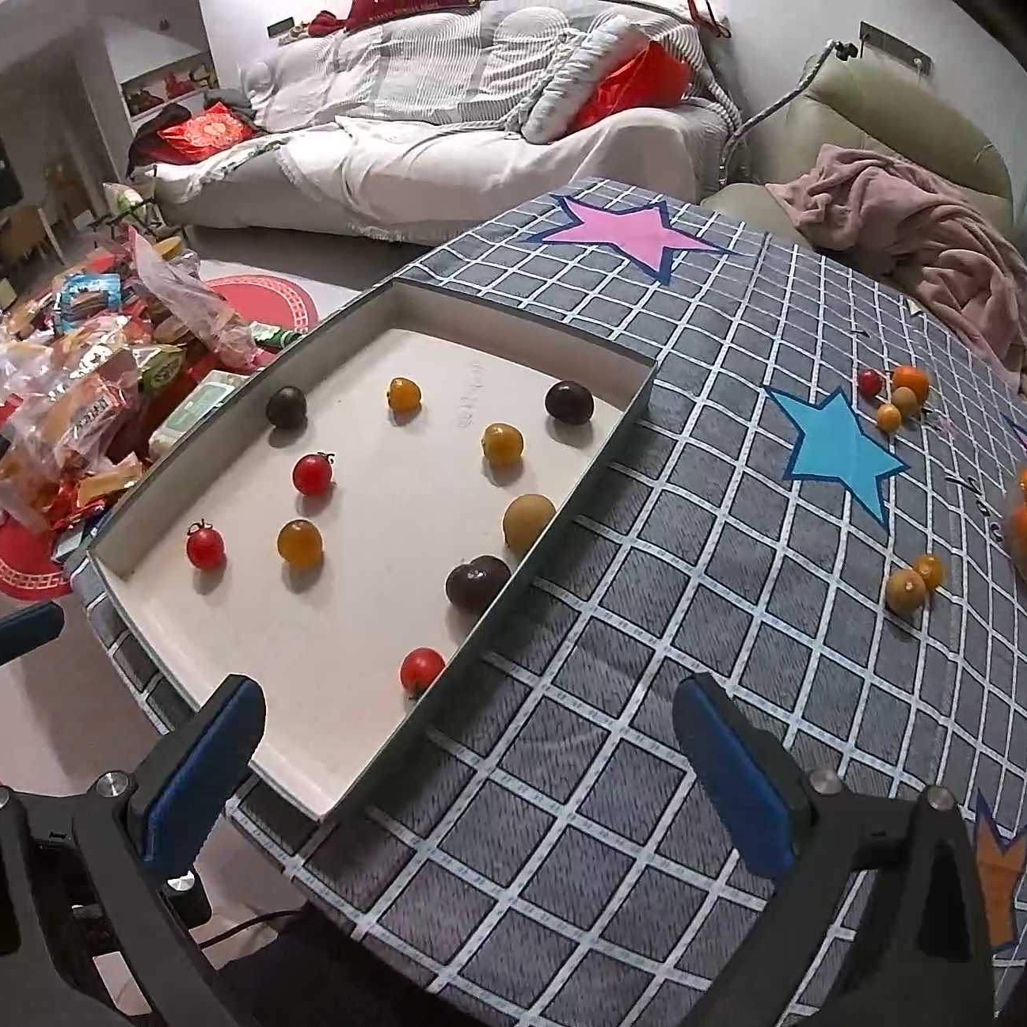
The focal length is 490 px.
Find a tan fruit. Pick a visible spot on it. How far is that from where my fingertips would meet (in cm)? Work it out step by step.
Where the fingertips would meet: pixel (471, 675), depth: about 12.9 cm
Tan fruit: pixel (529, 513), depth: about 21.9 cm
Ahead = object depth - fingertip depth = 21.9 - 12.9 = 9.0 cm
Right of the fingertips: about 2.7 cm
Down from the fingertips: about -4.9 cm
Straight-line distance = sqrt(ahead^2 + right^2 + down^2) = sqrt(9.0^2 + 2.7^2 + (-4.9)^2) = 10.6 cm
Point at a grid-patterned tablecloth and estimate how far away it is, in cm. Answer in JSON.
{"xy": [717, 602], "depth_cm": 21.3}
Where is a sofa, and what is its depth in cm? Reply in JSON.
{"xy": [448, 159], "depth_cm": 93.7}
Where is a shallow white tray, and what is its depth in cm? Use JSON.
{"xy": [321, 761], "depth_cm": 18.7}
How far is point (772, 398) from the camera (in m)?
0.283
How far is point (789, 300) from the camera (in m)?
0.356
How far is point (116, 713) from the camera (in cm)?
73.1
